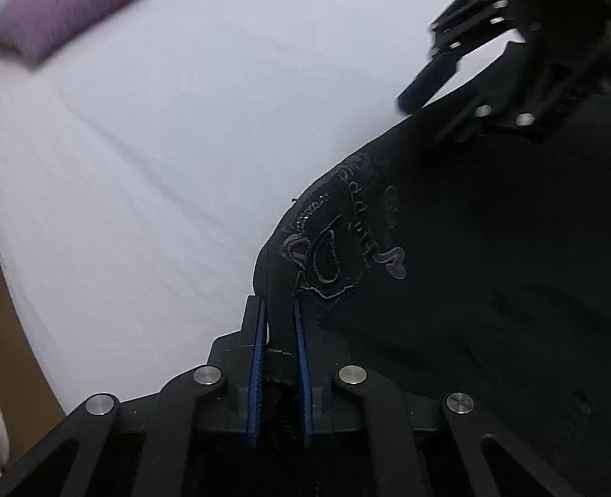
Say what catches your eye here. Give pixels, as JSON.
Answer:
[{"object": "white bed", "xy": [187, 123]}]

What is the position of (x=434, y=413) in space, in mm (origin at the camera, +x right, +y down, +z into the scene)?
(30, 39, 72)

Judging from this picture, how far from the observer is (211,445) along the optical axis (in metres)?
0.065

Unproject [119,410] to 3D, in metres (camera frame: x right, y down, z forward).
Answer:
(-0.041, 0.037, 0.066)

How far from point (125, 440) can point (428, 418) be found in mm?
67

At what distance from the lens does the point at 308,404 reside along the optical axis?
0.073 meters

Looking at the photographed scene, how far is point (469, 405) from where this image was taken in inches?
2.72

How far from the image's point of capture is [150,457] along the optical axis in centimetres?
5.3

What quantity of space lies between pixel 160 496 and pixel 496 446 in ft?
0.207

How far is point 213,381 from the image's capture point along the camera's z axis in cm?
7.5

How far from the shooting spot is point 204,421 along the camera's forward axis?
2.65 inches

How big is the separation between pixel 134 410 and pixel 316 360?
0.047 metres

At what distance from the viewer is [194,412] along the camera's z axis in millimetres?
67

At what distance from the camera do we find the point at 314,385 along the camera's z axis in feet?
0.258
